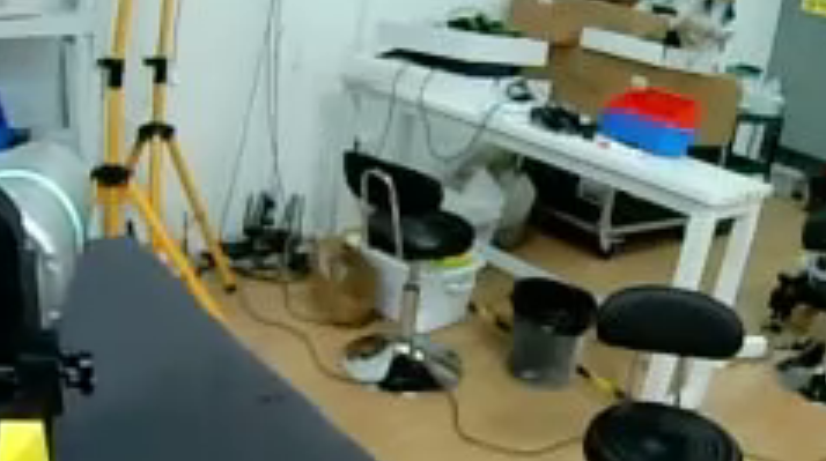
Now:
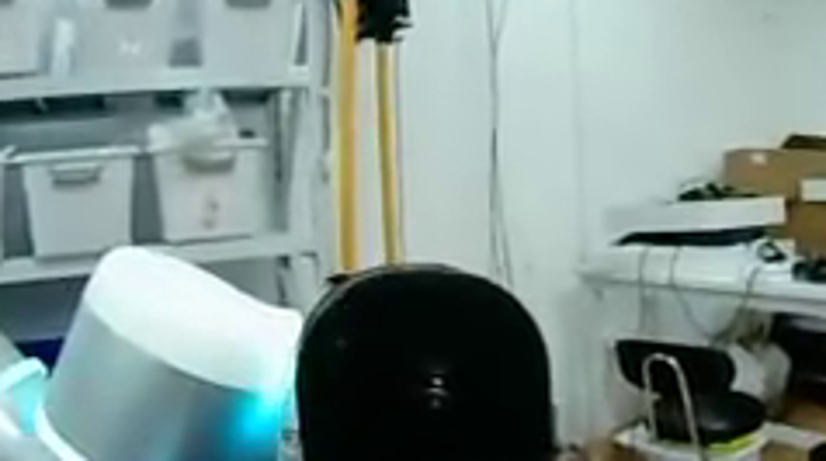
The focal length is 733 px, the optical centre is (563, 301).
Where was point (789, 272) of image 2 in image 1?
[526, 114]
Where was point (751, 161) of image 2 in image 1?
out of view
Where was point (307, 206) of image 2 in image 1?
out of view
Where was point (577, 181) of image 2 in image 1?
out of view
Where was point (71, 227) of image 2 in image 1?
out of view
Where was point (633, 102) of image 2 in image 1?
out of view
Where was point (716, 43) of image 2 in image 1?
out of view
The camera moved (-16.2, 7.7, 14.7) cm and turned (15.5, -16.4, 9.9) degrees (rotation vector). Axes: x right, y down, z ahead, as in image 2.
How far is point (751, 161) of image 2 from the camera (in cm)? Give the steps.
Match in image 1: out of view, so can't triangulate
Depth by eye ≈ 271.9 cm
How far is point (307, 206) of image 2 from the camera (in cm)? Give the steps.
Match in image 1: out of view, so can't triangulate
Depth by eye ≈ 170.9 cm
